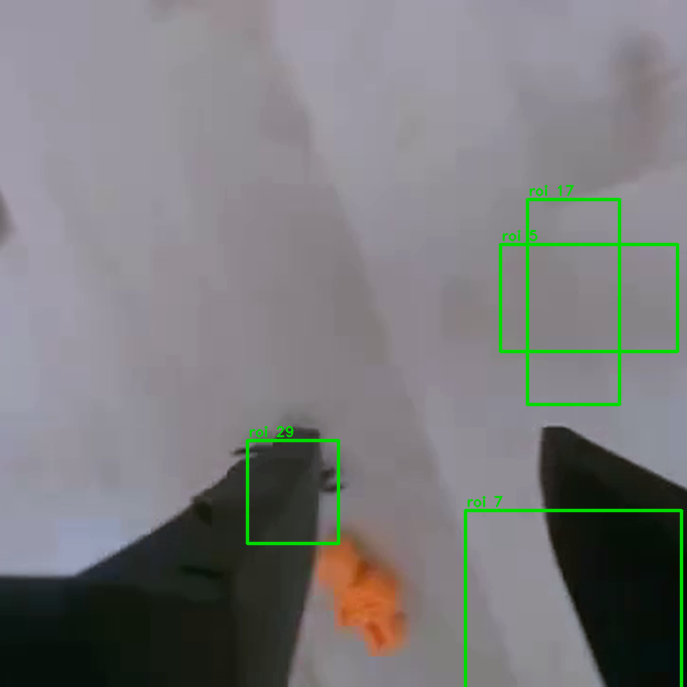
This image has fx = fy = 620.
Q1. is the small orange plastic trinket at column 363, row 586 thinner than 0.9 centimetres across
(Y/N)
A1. N

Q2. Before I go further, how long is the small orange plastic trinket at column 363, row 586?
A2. approx. 3 centimetres

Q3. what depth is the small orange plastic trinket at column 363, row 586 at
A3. approx. 17 centimetres

